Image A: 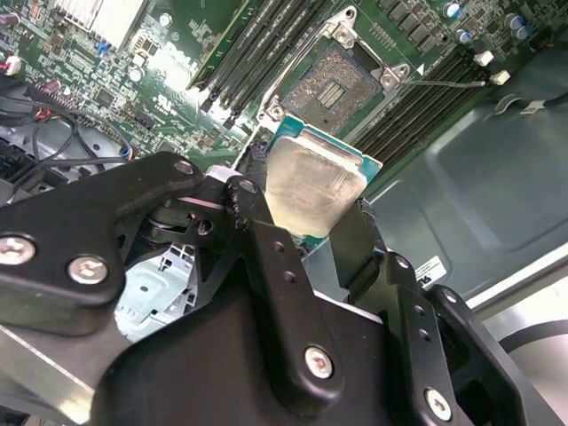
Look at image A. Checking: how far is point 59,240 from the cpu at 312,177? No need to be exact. 10 centimetres
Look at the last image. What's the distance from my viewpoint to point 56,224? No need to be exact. 6 centimetres
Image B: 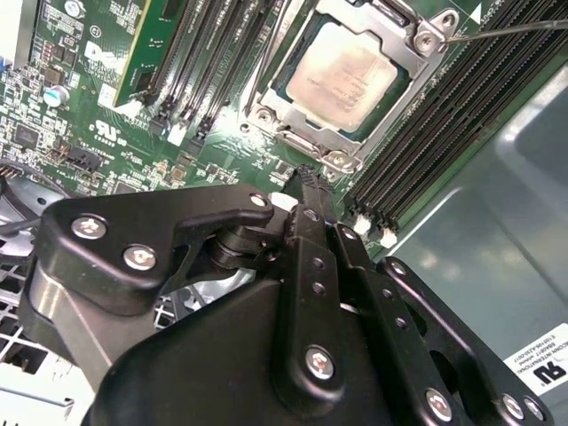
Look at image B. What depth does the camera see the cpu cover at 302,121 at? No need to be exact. 18 centimetres
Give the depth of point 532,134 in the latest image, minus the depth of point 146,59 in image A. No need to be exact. -8 centimetres
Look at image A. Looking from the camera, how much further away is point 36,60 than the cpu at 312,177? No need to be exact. 11 centimetres
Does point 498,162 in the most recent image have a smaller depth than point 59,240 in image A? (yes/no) no
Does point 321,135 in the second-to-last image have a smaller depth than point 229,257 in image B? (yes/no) no
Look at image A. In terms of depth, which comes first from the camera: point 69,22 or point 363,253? point 363,253
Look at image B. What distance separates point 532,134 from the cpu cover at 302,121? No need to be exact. 12 centimetres
